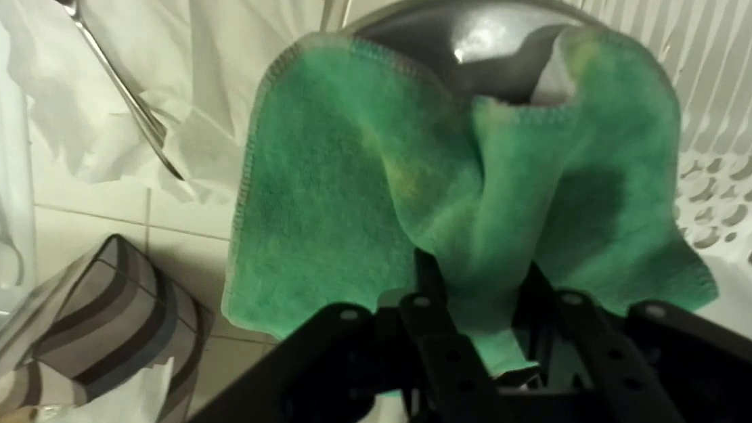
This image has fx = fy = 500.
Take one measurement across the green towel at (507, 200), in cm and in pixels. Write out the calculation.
True size: about 13.5 cm
Opposite edges: (236, 208), (672, 196)
Apparent size = sqrt((672 - 236)^2 + (208 - 196)^2) = 436 px
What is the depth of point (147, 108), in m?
0.341
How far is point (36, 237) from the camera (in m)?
0.405
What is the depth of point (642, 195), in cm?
15.0
